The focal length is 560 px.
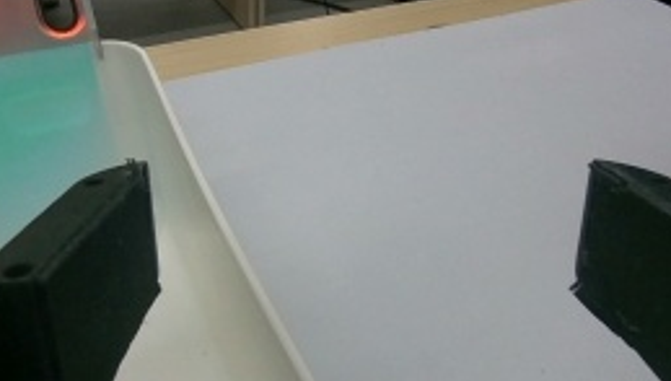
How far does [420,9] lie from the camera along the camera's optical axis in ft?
2.005

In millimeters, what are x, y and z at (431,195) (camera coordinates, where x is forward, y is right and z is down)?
(353, 60, 3)

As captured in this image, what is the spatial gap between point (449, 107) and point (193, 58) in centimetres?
23.2

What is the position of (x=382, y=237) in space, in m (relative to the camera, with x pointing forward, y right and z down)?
(0.323, 0.026, 0.026)

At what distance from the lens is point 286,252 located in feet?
1.010

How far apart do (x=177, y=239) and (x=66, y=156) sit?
0.075m

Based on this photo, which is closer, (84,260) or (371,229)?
(84,260)

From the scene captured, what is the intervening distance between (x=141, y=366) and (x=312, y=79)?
10.39 inches

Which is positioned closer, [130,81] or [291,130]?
[130,81]

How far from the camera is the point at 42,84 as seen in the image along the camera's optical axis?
0.266 meters

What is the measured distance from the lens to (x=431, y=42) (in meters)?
0.510

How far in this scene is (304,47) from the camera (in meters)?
0.523

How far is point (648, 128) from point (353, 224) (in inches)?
10.22

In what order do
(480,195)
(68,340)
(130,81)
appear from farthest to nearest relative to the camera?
(480,195) → (130,81) → (68,340)

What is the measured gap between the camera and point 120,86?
0.283 meters

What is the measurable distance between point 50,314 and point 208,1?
2.236 meters

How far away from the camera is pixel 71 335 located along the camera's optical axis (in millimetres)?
71

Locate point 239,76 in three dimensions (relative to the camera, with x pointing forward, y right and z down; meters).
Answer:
(0.440, -0.076, -0.091)

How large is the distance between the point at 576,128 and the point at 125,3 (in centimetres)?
199.8

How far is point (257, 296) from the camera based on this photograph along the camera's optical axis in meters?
0.172

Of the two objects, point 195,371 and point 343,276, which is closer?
point 195,371

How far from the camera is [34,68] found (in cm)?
26.1

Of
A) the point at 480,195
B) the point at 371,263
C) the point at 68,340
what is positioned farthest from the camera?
the point at 480,195
